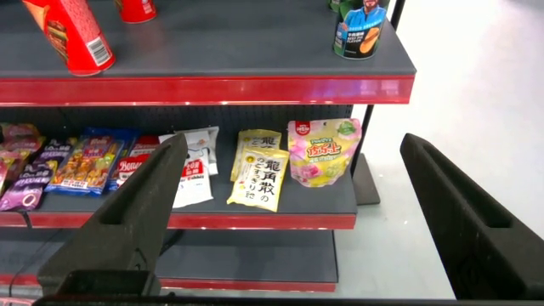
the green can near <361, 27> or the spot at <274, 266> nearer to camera the green can near <361, 27>
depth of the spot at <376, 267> 124.6 centimetres
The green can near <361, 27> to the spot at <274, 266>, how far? 91.1 centimetres
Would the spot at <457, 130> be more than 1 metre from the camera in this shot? yes
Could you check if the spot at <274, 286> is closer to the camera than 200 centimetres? yes
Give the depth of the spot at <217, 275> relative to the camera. 104.5 centimetres
